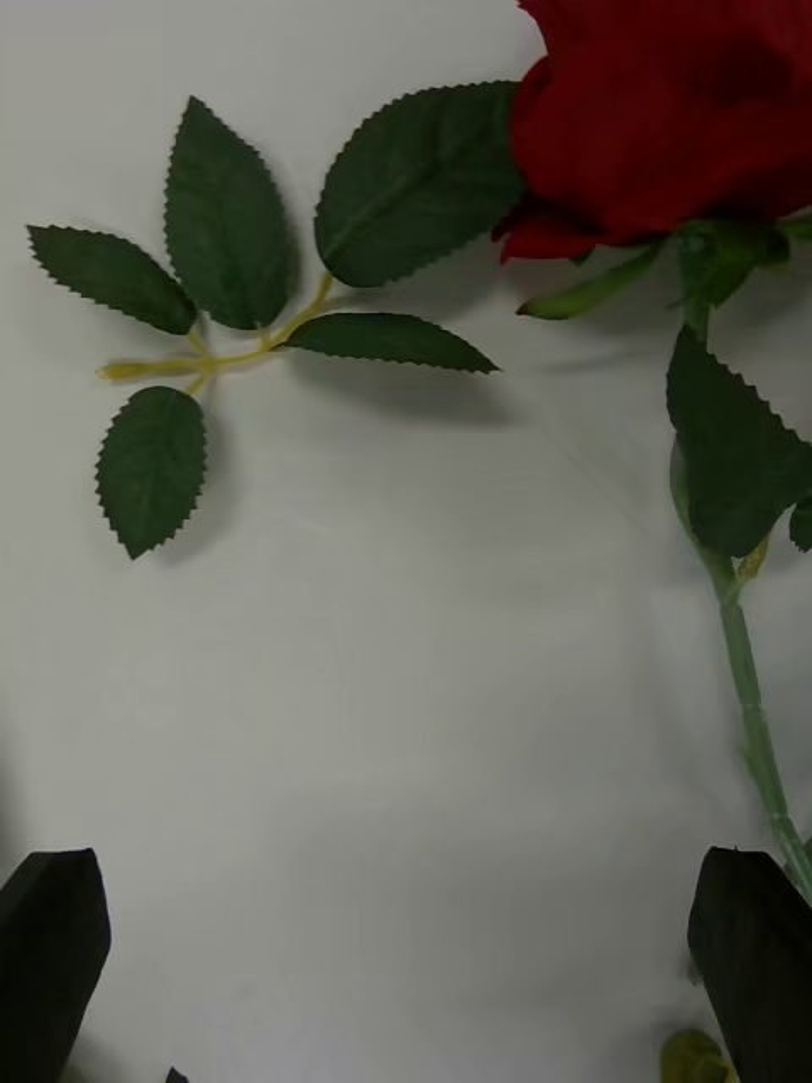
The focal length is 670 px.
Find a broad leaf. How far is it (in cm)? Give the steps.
Position in the image: (422, 178)
Edges: (384, 107), (458, 247)
Span in the image = √((458 − 384)² + (247 − 107)²) = 158 px
Actual span ≈ 4.1 cm
Distance from the camera = focal length × actual span / span in the image = 670 × 4.1 / 158 = 17.4 cm
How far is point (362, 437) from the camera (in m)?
0.186
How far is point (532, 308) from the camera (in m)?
0.179
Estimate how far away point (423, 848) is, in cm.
20.5
